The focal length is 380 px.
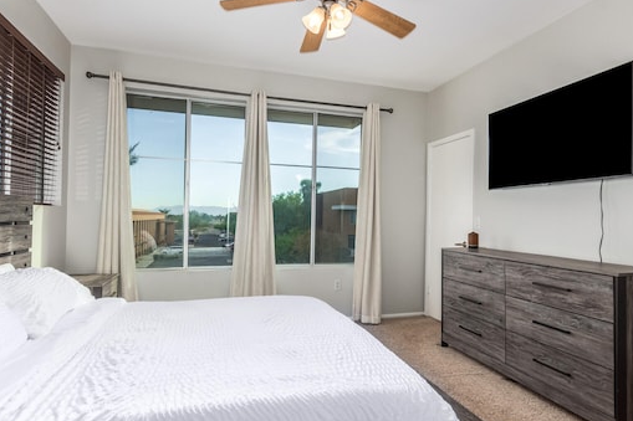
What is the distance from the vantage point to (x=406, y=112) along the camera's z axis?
14.9 ft

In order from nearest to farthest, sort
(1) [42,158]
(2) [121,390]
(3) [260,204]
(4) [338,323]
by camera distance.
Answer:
(2) [121,390] < (4) [338,323] < (1) [42,158] < (3) [260,204]

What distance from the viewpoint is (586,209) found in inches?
101

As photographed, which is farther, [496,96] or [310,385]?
[496,96]

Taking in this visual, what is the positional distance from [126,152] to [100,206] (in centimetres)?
56

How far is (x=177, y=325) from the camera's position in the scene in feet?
6.09

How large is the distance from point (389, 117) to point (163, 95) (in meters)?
2.43

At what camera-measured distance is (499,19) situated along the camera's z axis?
9.56 feet

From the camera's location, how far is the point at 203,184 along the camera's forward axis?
3974 mm

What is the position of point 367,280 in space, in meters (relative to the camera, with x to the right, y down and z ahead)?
(0.57, 0.77, 4.19)

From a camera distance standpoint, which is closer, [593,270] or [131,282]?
[593,270]

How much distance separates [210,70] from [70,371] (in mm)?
3291

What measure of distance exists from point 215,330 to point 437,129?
3.53 meters

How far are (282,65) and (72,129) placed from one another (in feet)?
6.67

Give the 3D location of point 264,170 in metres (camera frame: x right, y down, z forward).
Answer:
(-0.52, -0.40, 3.91)

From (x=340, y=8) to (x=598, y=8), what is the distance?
1.83 metres

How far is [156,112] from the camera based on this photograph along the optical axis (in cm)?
389

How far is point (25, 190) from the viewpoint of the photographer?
2.84 meters

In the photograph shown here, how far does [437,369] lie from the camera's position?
2899 millimetres

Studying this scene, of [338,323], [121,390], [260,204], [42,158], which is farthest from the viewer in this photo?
[260,204]

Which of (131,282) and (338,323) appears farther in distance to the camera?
(131,282)

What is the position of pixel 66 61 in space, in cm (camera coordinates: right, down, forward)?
(-219, -131, 353)

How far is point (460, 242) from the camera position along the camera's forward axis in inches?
153
